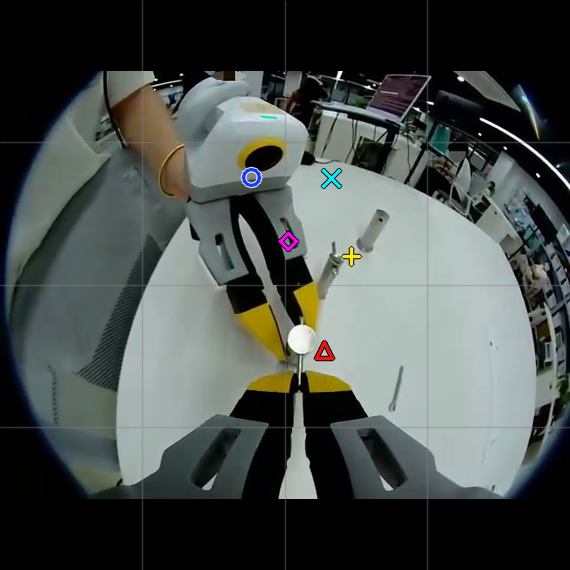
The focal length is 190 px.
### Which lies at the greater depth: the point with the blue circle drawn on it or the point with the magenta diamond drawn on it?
The point with the magenta diamond drawn on it.

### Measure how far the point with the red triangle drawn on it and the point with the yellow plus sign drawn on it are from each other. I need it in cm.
13 cm.

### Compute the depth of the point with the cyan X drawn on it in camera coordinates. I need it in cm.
36 cm.

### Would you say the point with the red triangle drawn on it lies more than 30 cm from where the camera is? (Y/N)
N.

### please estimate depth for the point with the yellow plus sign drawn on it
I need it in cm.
24 cm.

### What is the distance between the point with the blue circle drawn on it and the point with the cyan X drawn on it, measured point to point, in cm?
33 cm.

